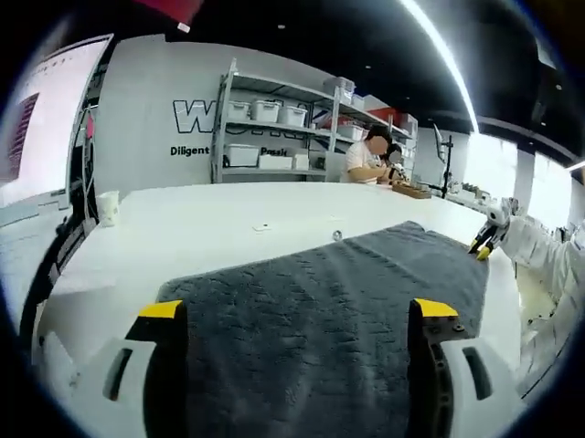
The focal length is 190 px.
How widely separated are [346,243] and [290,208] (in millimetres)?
264

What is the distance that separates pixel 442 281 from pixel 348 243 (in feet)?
0.72

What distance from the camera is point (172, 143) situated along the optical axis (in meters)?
1.95

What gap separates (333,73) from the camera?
2768 mm

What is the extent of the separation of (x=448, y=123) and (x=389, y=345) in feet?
20.75

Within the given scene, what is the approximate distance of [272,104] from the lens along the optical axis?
6.189 ft

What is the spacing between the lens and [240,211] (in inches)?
21.60

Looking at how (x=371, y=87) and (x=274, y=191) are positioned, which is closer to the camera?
(x=274, y=191)

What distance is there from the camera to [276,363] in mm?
141

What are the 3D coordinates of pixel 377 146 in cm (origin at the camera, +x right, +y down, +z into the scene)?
(72.8, -65.9, 155.7)

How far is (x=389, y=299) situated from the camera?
0.774 ft

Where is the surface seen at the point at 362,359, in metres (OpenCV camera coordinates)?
(0.065, 0.140, 0.147)

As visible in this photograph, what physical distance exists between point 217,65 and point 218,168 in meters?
1.57

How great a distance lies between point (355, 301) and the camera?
234 millimetres

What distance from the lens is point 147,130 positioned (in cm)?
166.9

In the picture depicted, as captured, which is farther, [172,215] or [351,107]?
[351,107]

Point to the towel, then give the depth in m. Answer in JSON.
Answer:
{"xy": [338, 292], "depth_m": 0.252}

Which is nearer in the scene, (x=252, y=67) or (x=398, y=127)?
(x=252, y=67)
